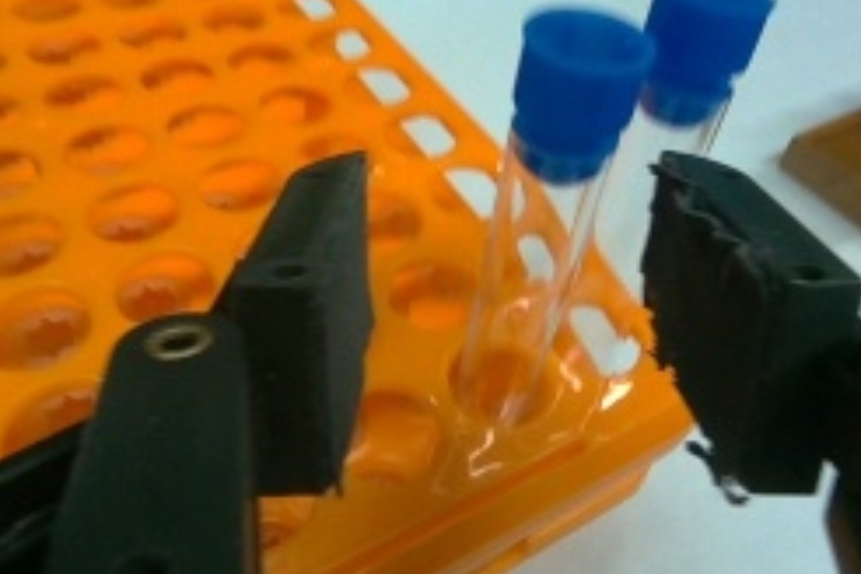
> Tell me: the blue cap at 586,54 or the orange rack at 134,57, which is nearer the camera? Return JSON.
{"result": "blue cap"}
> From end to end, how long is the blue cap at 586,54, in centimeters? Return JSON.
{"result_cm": 2.2}
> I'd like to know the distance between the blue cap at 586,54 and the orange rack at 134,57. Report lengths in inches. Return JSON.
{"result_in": 5.6}
